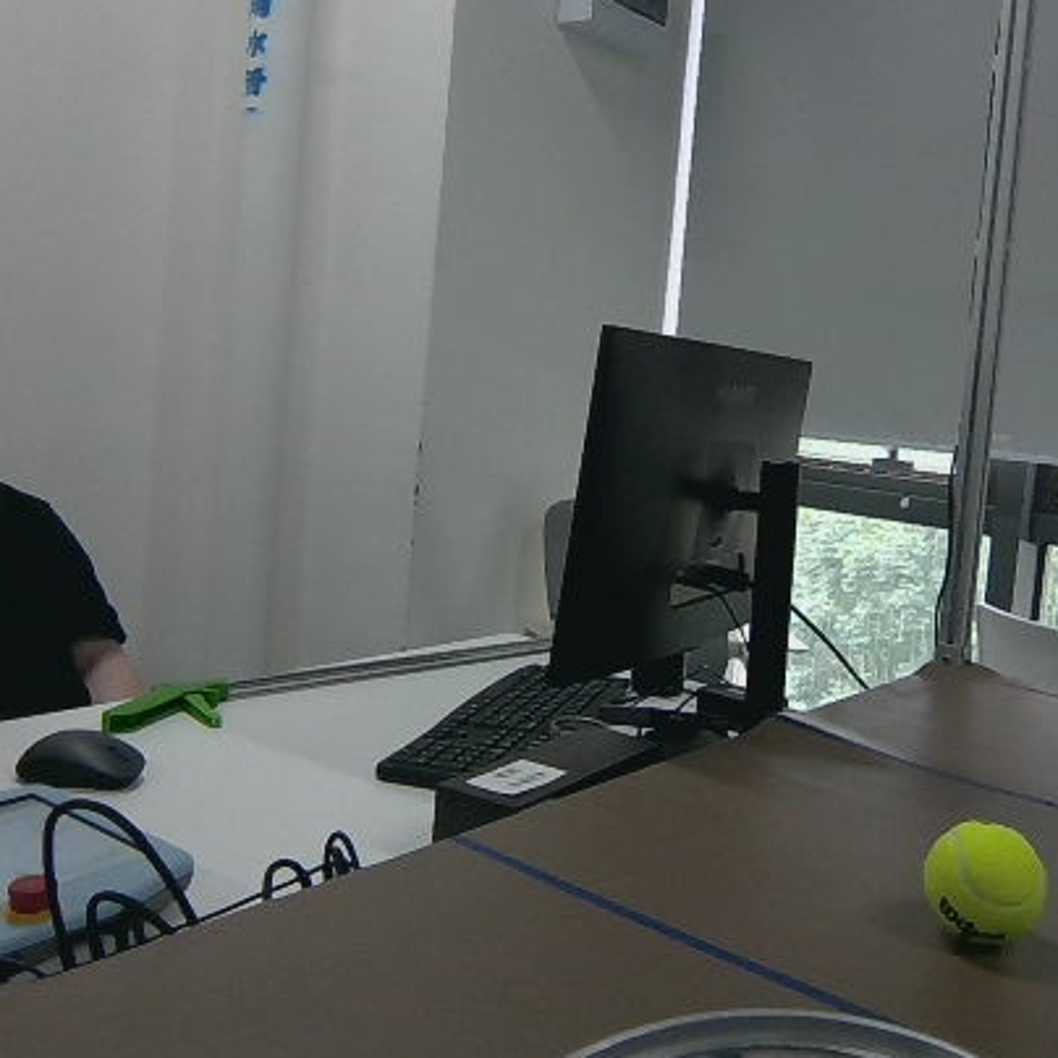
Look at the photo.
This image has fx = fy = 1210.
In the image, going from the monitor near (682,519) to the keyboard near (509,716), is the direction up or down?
down

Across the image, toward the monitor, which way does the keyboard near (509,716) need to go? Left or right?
right

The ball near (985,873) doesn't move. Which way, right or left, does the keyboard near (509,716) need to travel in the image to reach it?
right

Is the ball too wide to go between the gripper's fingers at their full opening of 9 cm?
Nope

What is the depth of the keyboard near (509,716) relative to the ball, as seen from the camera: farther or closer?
farther

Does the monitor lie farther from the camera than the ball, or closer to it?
farther

